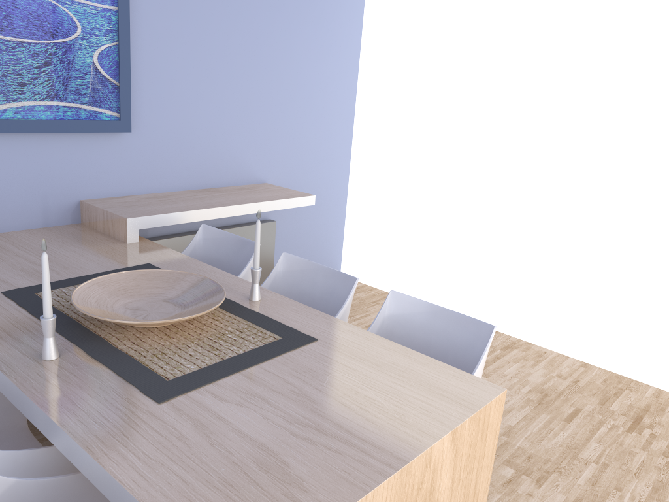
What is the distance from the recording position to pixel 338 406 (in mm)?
1513

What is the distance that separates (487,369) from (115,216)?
2.21 m

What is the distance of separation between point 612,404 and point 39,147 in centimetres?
321

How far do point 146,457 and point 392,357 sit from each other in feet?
2.71

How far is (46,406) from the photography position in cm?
140

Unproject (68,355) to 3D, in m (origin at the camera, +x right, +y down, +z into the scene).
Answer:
(-0.76, 0.30, 1.66)

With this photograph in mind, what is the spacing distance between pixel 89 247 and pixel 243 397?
148cm

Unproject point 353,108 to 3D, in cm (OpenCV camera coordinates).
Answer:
(15, -109, 445)

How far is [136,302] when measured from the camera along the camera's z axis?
202 centimetres

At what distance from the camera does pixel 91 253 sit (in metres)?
2.56

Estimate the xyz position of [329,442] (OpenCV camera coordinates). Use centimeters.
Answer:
(-1, 45, 136)

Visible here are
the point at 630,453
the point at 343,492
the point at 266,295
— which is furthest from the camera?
the point at 630,453

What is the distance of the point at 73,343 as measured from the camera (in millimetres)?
1728

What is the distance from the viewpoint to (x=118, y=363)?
1626 mm

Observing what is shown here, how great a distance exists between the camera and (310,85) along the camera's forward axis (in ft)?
13.3

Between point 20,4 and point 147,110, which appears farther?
point 147,110

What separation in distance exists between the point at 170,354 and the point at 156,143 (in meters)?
1.87

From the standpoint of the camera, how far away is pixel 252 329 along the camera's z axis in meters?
1.92

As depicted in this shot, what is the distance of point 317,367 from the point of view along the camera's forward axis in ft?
5.61

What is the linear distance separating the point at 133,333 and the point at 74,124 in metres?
1.46

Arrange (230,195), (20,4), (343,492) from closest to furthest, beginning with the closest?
(343,492), (20,4), (230,195)

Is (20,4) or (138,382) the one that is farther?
(20,4)
